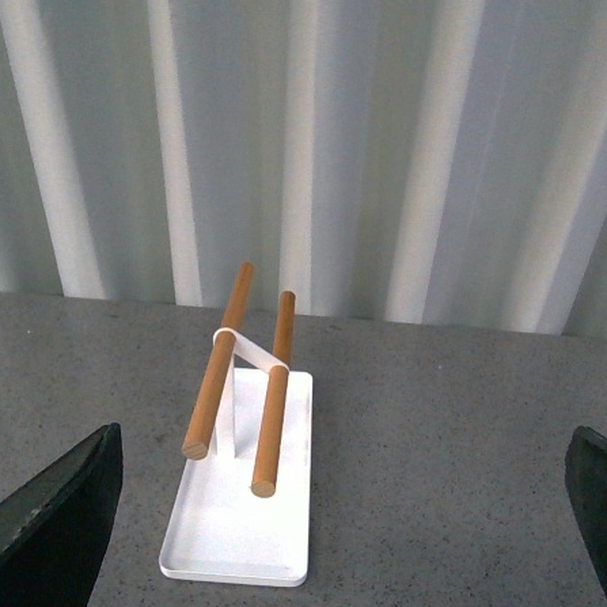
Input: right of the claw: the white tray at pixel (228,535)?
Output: No.
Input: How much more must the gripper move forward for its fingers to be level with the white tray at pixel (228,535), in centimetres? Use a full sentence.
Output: The along-axis distance from the fingertips to the white tray at pixel (228,535) works out to 20.5 centimetres.
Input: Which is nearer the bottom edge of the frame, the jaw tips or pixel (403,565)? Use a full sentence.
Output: Pixel (403,565) is nearer the bottom of the frame than the jaw tips.
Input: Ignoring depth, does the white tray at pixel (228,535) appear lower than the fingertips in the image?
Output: Yes.
